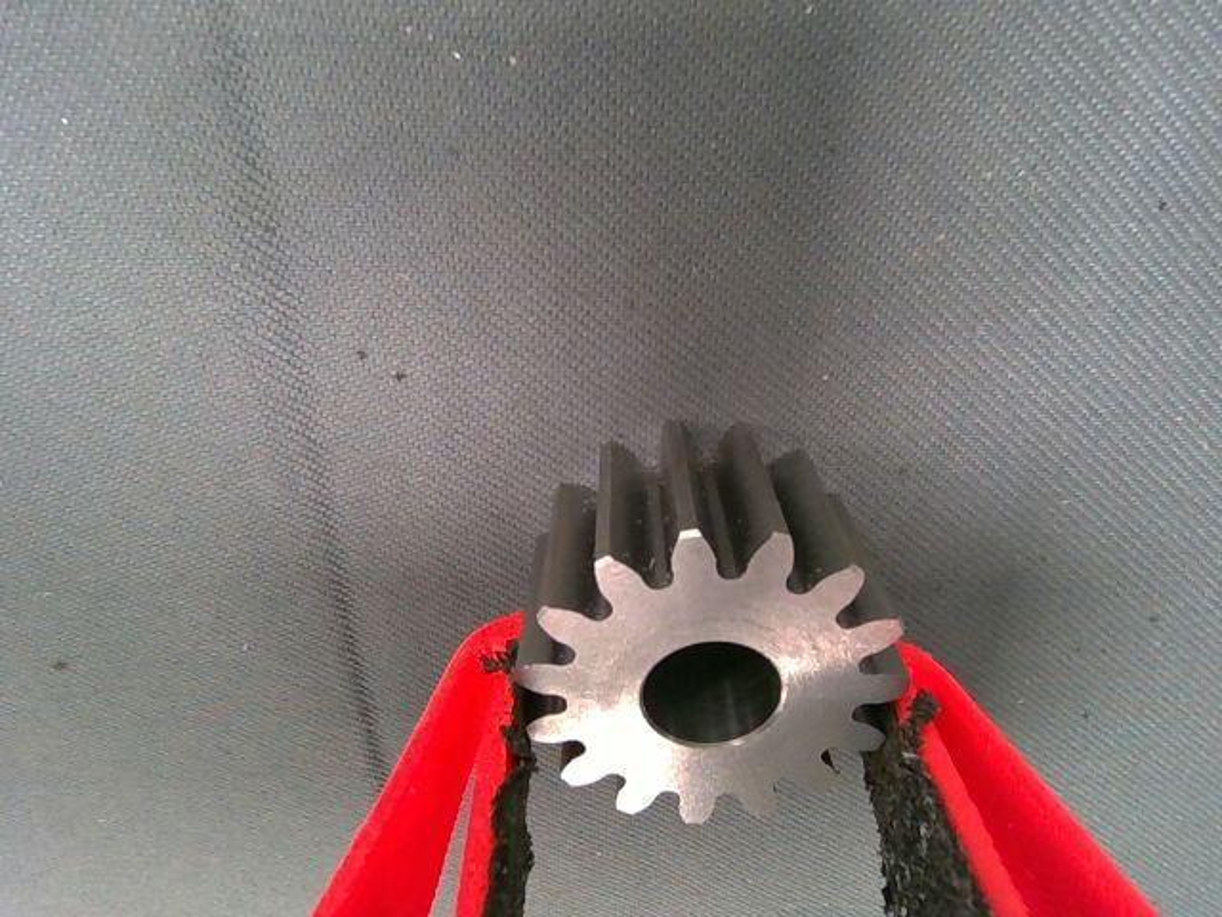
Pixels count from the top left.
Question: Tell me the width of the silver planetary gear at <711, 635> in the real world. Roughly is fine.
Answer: 0.04 m.

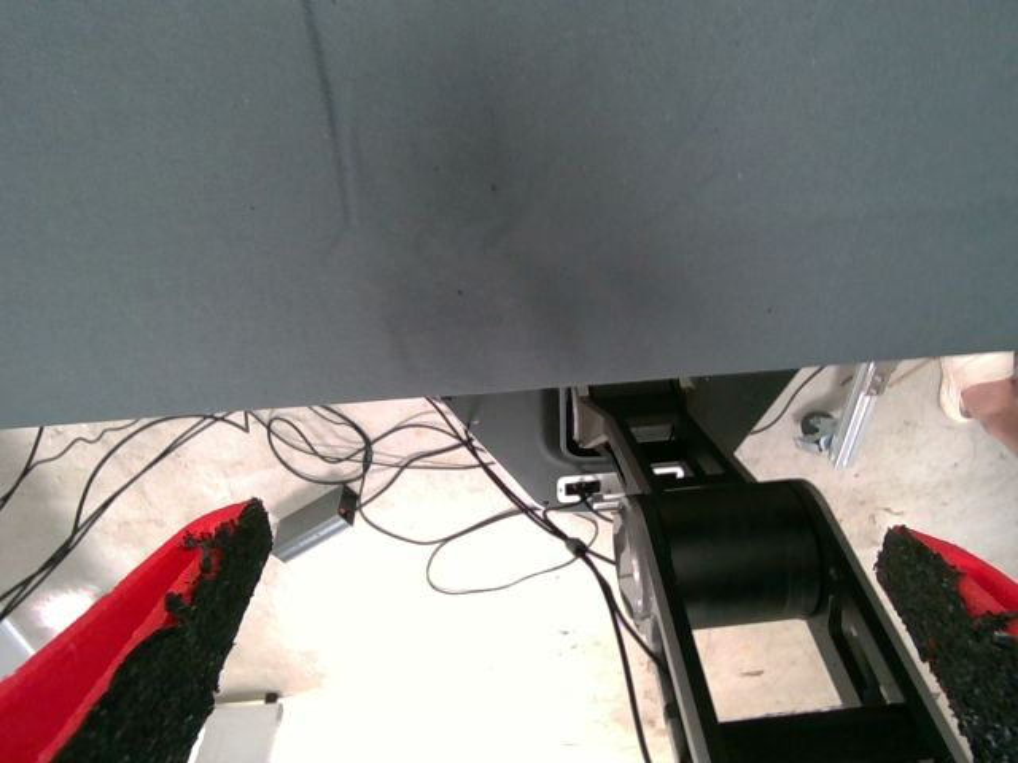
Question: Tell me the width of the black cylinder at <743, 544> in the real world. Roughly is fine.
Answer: 0.12 m.

